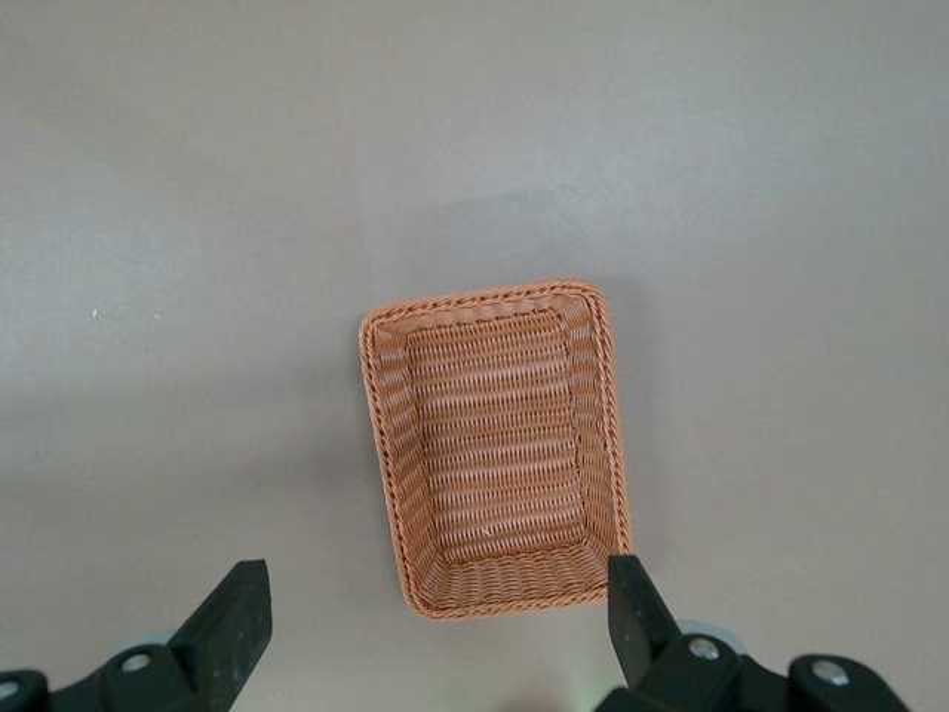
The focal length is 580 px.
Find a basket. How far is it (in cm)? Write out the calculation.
Location: (493, 384)
Edge pixels: (478, 292), (523, 610)
Apparent size = √((523 - 478)² + (610 - 292)²) = 321 px
Actual size ≈ 33.6 cm
Distance = focal length × actual size / apparent size = 580 × 33.6 / 321 = 60.7 cm
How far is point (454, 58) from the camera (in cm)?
57.0
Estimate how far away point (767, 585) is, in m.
0.66
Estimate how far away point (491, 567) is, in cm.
65.4
